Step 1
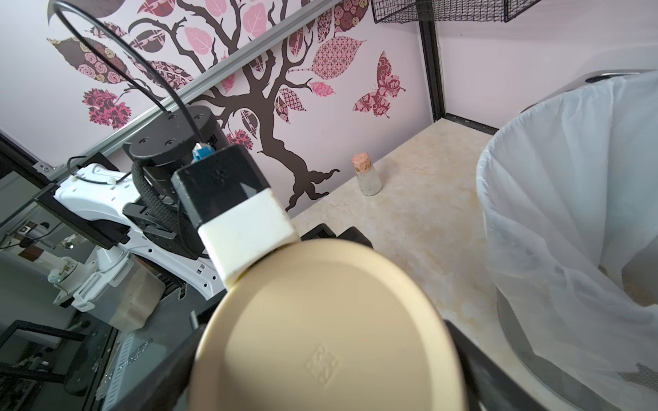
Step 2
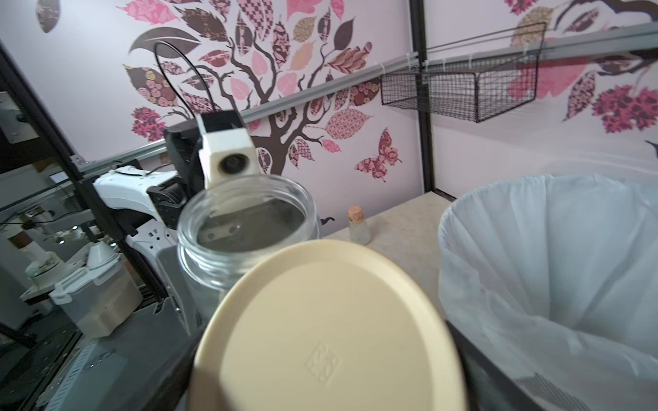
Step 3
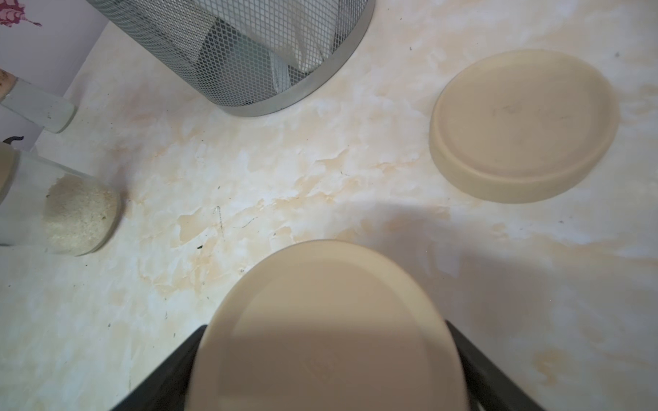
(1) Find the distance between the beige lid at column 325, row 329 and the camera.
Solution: The depth is 2.9 inches.
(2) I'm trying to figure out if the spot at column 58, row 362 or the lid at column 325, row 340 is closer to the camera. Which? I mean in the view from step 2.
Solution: The lid at column 325, row 340 is closer.
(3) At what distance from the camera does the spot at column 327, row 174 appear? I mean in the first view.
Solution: 33.0 inches from the camera.
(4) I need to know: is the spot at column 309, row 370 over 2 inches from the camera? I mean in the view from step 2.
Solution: Yes.
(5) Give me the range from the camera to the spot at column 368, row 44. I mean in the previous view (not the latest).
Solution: It's roughly 28.8 inches from the lens.
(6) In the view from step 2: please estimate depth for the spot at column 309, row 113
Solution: Maybe 29.9 inches.
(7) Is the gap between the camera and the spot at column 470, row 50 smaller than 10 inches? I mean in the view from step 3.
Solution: Yes.
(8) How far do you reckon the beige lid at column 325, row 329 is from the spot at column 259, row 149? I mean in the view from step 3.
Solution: That's roughly 7.5 inches.
